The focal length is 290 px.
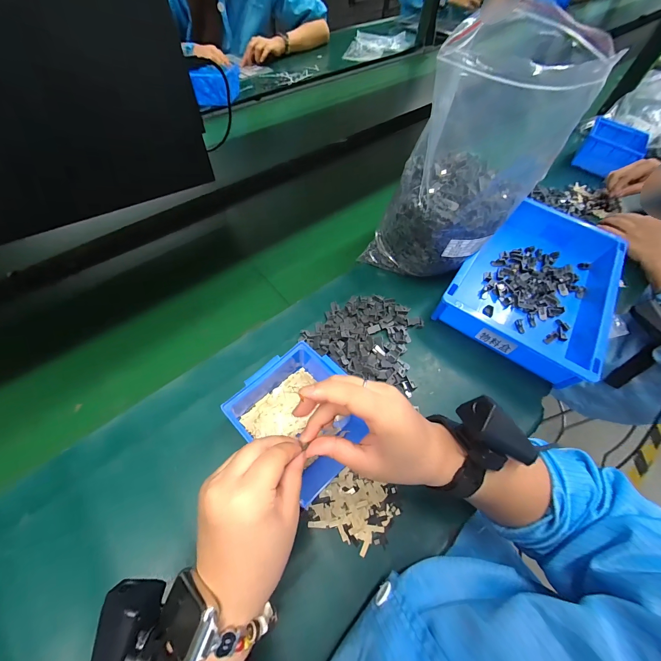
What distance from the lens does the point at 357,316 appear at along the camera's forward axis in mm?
450

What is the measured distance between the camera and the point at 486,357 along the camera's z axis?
1.444 ft

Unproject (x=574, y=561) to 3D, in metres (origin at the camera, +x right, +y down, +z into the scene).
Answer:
(0.204, 0.194, 0.245)

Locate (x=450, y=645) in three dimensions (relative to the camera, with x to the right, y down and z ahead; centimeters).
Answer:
(7.9, 20.7, 19.3)

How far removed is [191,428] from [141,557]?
126 millimetres

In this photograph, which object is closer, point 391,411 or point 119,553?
point 391,411

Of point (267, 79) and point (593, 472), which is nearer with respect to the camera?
point (593, 472)

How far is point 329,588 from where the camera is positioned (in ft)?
0.979

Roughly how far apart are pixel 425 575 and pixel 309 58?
148.7 centimetres

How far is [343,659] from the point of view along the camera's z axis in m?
0.241

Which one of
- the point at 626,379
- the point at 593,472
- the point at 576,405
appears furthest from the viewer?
the point at 576,405

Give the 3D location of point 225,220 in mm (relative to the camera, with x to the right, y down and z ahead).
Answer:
(-222, -232, 616)

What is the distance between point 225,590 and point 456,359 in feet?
1.276

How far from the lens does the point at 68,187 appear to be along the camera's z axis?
482 millimetres

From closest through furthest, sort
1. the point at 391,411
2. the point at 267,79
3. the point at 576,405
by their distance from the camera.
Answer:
the point at 391,411
the point at 576,405
the point at 267,79

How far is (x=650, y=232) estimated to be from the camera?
49.6 centimetres

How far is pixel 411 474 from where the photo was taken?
23.0 centimetres

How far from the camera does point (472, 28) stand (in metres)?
0.262

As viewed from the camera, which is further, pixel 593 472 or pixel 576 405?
pixel 576 405

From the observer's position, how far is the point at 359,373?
1.285 ft

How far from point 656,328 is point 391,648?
0.629 meters

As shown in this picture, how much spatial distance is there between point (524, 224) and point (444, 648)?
60.7cm

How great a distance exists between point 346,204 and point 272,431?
0.500 metres
